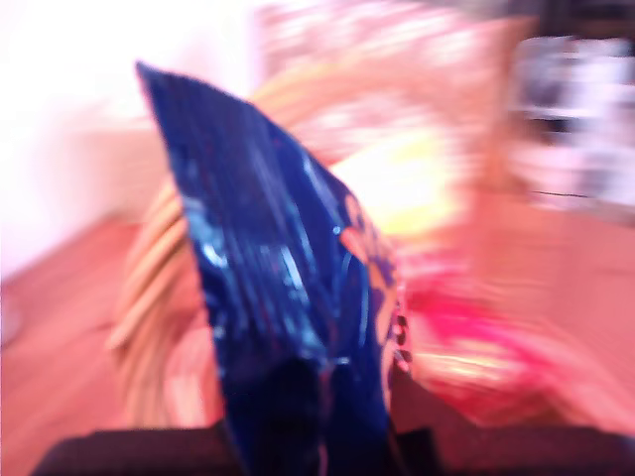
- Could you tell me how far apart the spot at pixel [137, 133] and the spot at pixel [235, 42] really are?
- 27.4 cm
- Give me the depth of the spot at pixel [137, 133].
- 44.1 cm
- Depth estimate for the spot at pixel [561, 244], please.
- 44.0 cm
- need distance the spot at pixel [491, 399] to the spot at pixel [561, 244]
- 30.3 cm
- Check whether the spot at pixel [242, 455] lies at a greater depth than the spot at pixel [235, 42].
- no
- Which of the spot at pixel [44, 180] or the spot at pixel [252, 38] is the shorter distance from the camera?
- the spot at pixel [44, 180]
